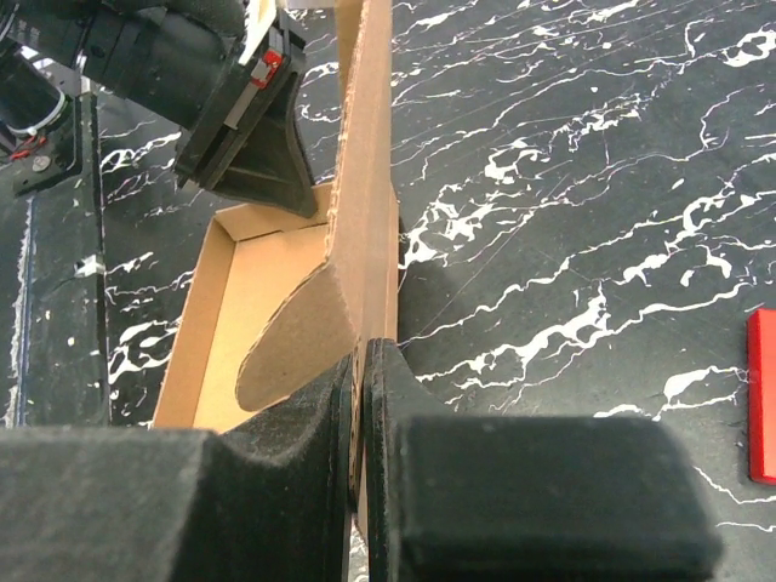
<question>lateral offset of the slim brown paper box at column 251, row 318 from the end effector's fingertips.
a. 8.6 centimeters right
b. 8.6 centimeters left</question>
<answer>b.</answer>
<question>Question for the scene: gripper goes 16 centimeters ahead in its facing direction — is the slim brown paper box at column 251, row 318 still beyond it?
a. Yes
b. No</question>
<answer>b.</answer>
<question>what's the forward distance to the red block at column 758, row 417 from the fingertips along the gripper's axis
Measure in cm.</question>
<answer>1.5 centimeters.</answer>
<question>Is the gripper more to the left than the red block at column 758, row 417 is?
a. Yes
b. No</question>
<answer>a.</answer>
